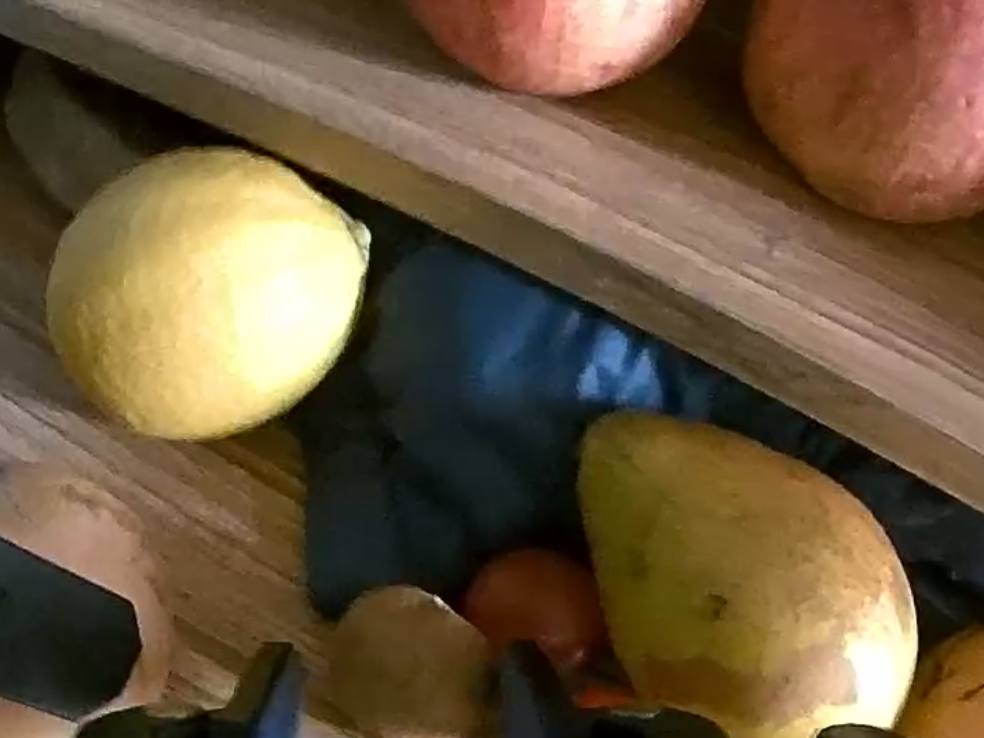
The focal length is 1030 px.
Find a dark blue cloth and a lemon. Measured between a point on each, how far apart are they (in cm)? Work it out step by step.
Dark blue cloth: pixel (438, 438), depth ≈ 19.0 cm
Lemon: pixel (200, 302), depth ≈ 17.8 cm
Offset in the image plane ≈ 4.8 cm
Depth offset = 19.0 - 17.8 = 1.2 cm
Total distance = √(offset in the image plane² + depth offset²) = √(4.8² + 1.2²) = 4.9 cm
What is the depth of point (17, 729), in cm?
13.7
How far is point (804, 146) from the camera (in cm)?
17.8
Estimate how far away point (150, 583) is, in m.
0.157
